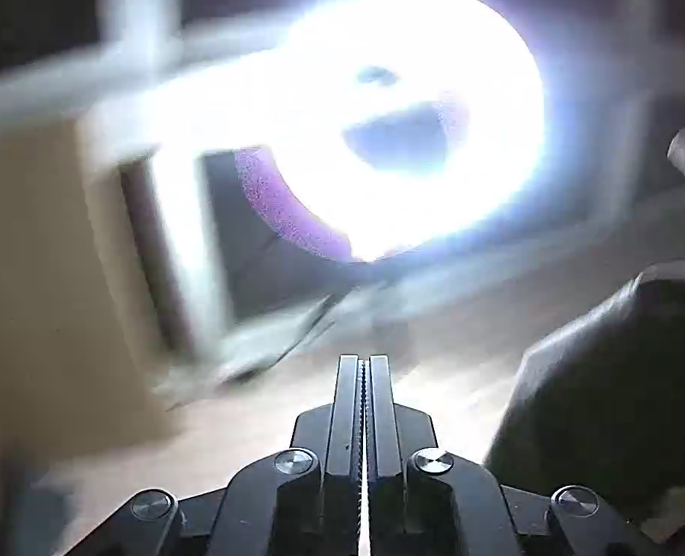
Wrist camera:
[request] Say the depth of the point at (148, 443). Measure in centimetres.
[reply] 48.5 cm
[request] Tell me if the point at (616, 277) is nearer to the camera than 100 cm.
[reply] yes
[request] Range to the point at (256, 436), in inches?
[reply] 18.8 in
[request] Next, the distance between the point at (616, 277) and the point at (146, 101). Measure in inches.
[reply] 29.7 in
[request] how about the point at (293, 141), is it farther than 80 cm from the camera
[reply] no
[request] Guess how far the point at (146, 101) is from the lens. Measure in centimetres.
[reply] 41.0 cm
